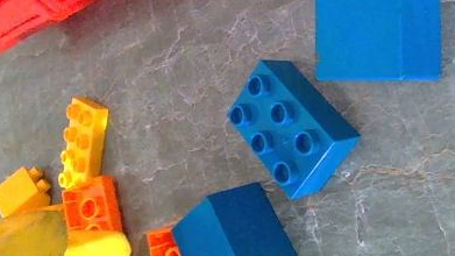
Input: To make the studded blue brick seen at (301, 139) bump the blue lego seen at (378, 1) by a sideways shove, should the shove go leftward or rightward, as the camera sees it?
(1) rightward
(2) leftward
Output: (1) rightward
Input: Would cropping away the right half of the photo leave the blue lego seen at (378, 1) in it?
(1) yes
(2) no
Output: (2) no
